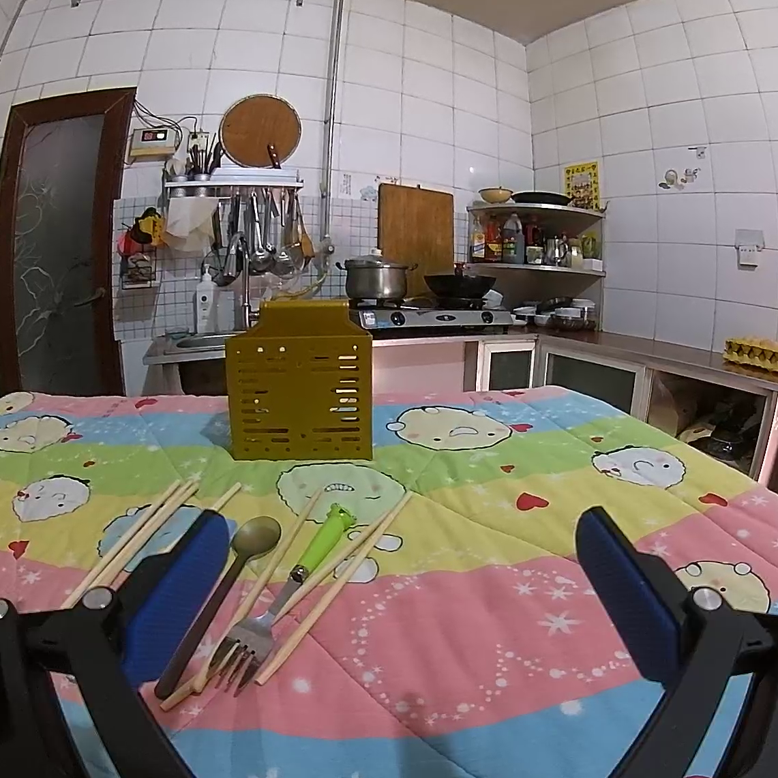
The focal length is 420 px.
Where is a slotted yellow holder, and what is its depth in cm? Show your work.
Location: (298, 371)
Endpoints: (228, 381), (371, 379)
Apparent size = √((371 − 228)² + (381 − 379)²) = 143 px
Physical size ≈ 14.9 cm
Depth = focal length × physical size ÷ apparent size = 420 × 14.9 ÷ 143 = 43.8 cm
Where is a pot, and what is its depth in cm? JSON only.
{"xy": [370, 276], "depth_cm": 155.8}
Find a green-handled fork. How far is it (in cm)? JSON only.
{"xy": [245, 648], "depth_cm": 17.7}
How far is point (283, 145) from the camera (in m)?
1.60
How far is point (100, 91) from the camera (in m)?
1.13
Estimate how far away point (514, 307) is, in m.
2.34
